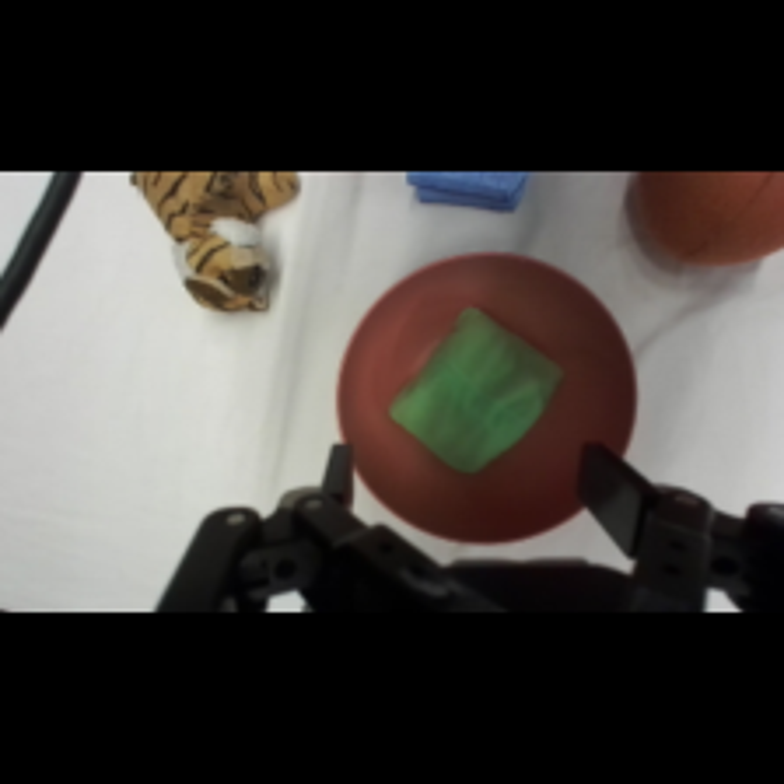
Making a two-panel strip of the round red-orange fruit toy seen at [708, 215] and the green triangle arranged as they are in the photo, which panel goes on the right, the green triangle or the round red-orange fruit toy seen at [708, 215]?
the round red-orange fruit toy
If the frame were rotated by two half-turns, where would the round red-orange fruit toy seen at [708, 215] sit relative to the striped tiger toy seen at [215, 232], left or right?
right
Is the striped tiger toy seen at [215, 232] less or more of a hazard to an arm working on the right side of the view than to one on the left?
less
